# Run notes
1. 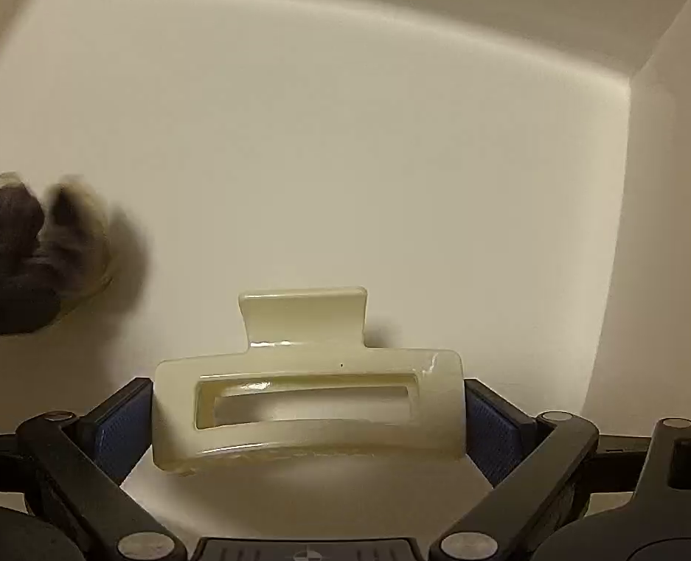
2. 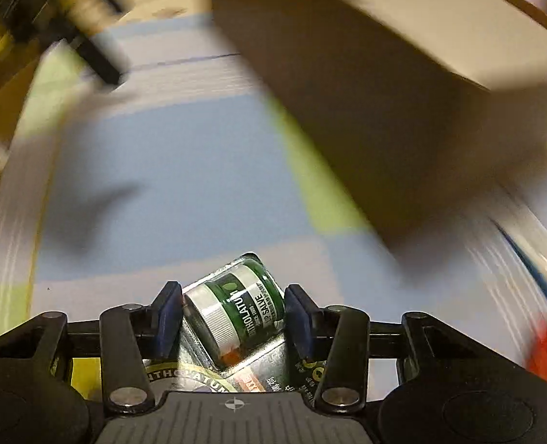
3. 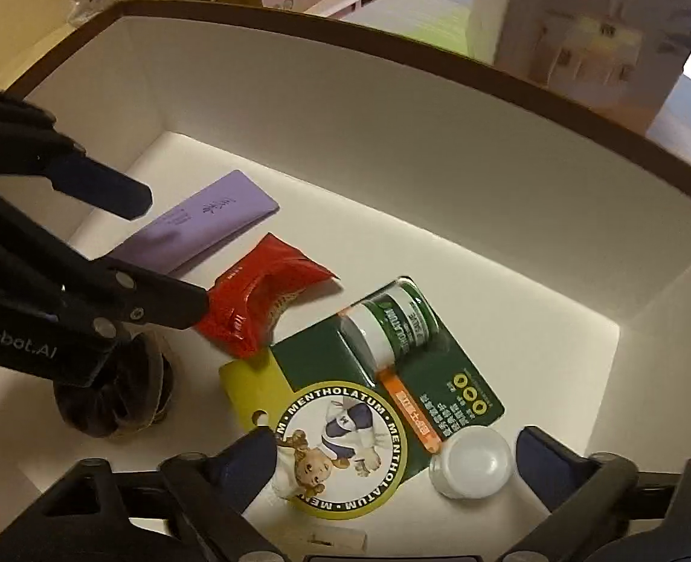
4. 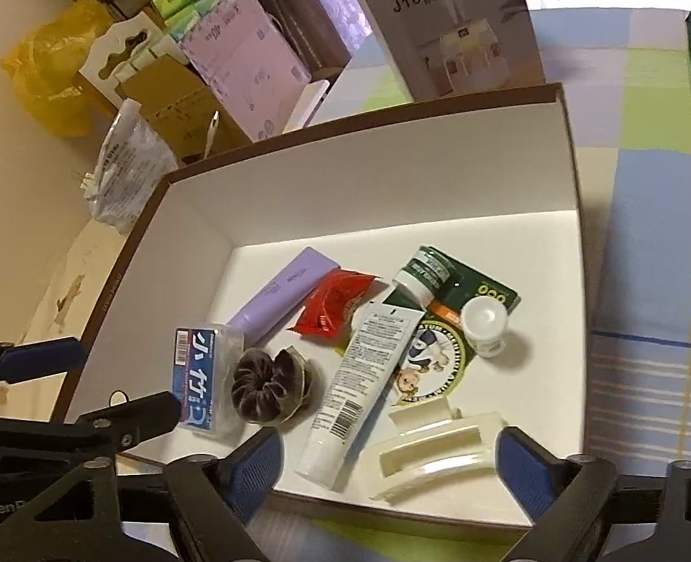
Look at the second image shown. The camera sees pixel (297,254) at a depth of 20 cm.
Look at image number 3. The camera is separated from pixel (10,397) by 21 cm.
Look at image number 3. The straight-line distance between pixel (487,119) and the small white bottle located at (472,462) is 13 cm.
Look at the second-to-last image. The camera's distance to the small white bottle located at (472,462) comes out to 15 cm.
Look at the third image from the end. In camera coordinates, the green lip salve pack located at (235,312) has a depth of 13 cm.
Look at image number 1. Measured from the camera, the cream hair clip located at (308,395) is 14 cm away.
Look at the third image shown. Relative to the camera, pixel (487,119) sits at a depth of 17 cm.
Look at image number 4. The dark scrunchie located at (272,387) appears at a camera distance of 32 cm.
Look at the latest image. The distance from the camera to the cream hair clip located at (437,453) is 26 cm.
